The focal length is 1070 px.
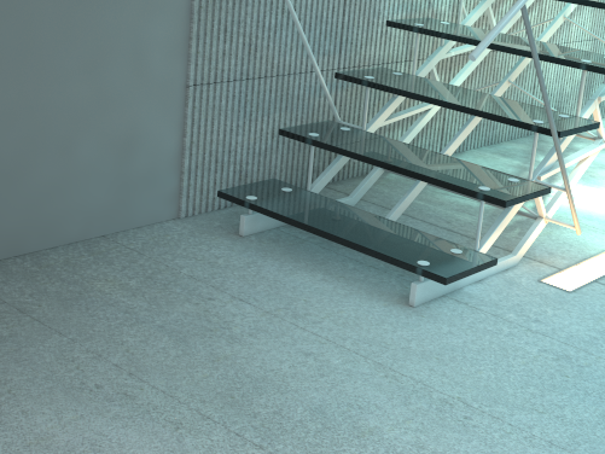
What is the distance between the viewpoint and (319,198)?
3.17m

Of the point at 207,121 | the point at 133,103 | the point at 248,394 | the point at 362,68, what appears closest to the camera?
the point at 248,394

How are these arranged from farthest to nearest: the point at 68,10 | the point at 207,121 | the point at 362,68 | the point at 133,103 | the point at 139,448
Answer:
1. the point at 362,68
2. the point at 207,121
3. the point at 133,103
4. the point at 68,10
5. the point at 139,448

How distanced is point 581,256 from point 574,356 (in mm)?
730

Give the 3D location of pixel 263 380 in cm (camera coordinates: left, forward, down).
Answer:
(8, 231, 32)

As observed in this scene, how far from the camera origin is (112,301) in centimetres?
264

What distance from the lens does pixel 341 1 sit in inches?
137

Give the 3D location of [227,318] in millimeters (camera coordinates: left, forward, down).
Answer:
(175, 2596, 214)

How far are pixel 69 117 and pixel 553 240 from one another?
1504 mm

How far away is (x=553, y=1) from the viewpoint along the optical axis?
14.6ft

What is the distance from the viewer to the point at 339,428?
215 cm

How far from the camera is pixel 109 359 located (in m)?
2.36

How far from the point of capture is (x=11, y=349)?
93.3 inches

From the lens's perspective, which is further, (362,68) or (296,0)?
(362,68)

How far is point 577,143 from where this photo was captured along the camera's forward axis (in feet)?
15.0

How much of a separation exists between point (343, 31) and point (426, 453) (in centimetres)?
181

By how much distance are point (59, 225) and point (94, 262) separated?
16 cm

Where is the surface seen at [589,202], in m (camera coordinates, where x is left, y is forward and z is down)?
(-1.02, 3.74, -0.09)

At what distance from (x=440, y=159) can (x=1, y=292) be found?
1243 millimetres

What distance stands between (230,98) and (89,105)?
1.61 feet

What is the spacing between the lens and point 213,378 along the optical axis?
2.31m

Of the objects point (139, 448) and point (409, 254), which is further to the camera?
point (409, 254)

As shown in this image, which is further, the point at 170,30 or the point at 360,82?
the point at 360,82
